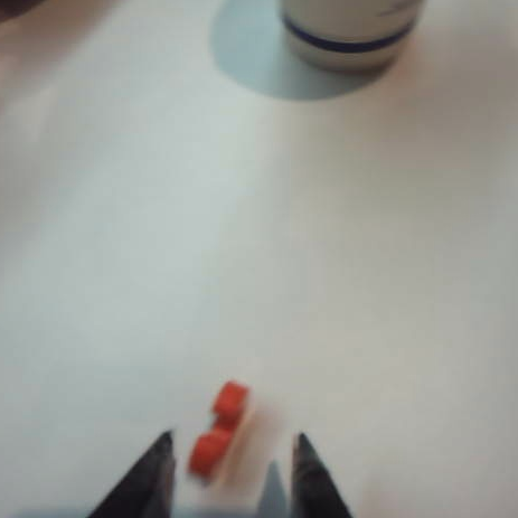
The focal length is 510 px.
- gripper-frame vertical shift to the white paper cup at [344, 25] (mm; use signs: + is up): +63
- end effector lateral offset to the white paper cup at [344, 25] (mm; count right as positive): +29
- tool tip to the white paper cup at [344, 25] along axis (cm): 12.1
